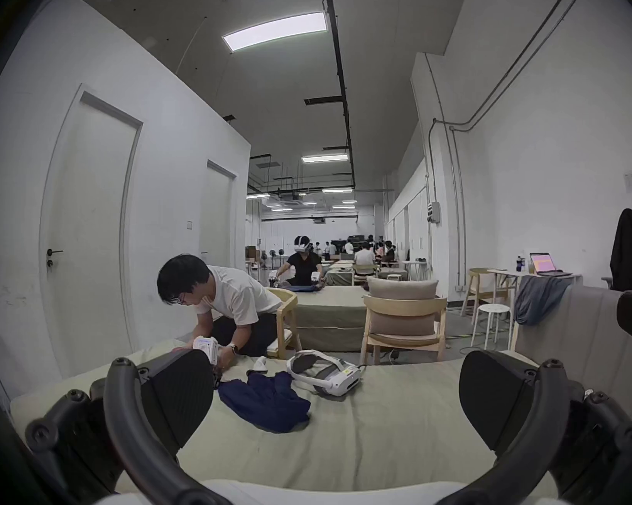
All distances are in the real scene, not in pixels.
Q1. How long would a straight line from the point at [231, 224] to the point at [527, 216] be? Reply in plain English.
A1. I'd say 425 cm.

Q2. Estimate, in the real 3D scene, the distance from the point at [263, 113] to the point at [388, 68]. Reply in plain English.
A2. Approximately 386 cm.

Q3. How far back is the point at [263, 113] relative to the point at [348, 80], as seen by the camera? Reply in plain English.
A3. Around 143 cm, I think.

